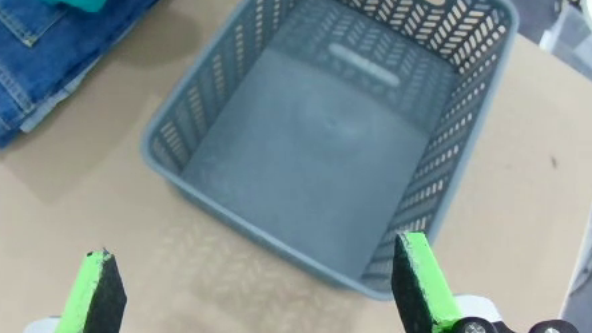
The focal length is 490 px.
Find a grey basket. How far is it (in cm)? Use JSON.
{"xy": [322, 126], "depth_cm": 49.2}
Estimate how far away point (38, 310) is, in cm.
40.6
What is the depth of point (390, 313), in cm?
43.6
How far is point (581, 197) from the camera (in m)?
0.493
